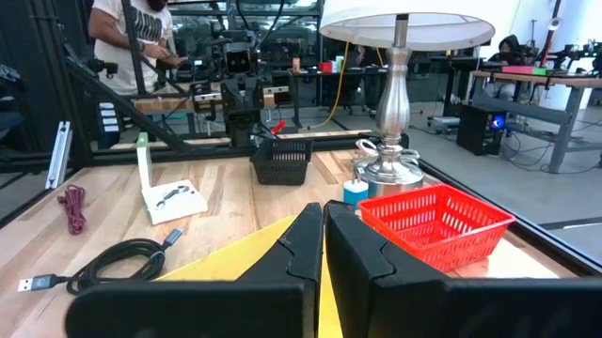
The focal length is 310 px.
What tool-frame translation puts the tip on the red basket near (442, 224)? Report lengths in mm. Answer in a sentence.
Shift 197 millimeters right, 179 millimeters down and 292 millimeters forward.

